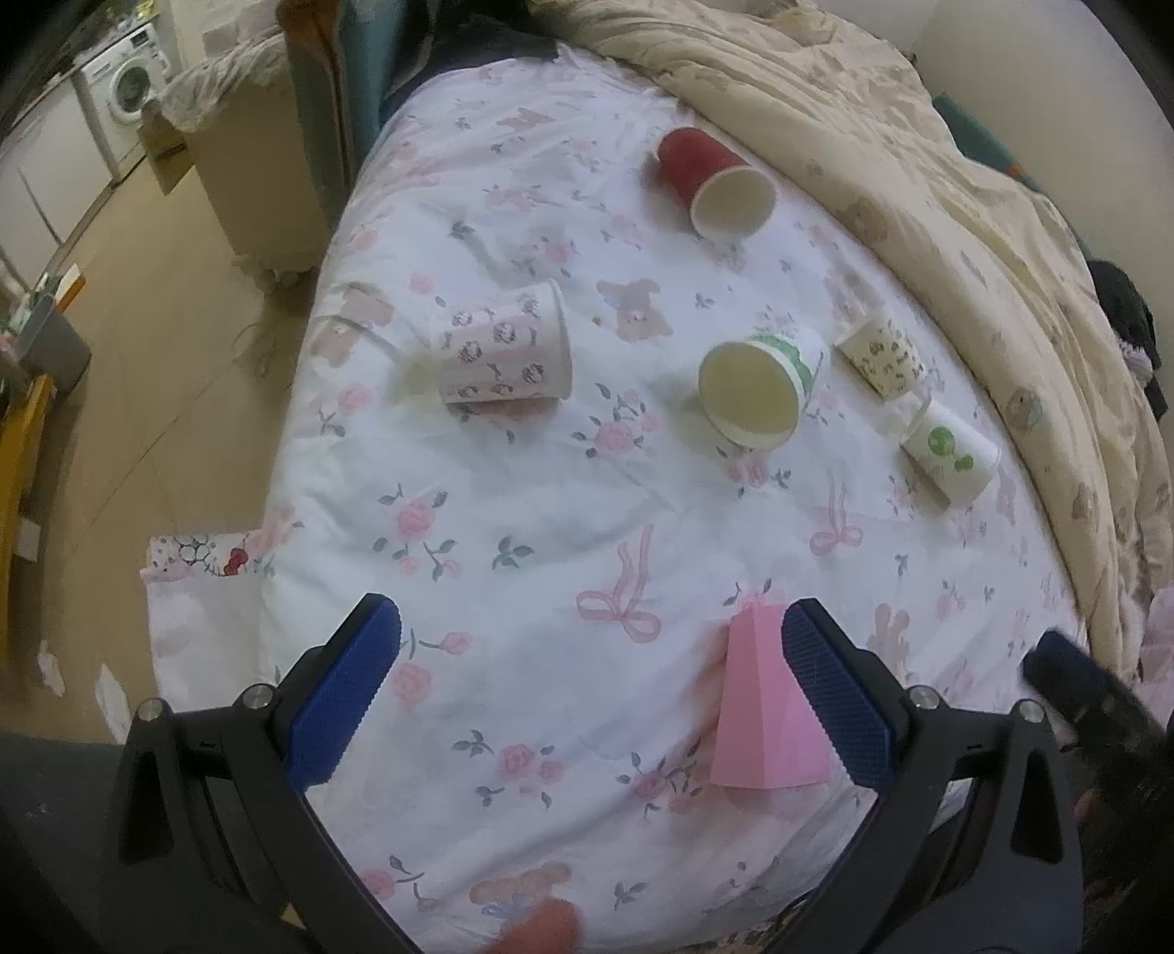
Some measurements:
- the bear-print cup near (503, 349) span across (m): 0.069
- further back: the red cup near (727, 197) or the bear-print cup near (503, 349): red cup
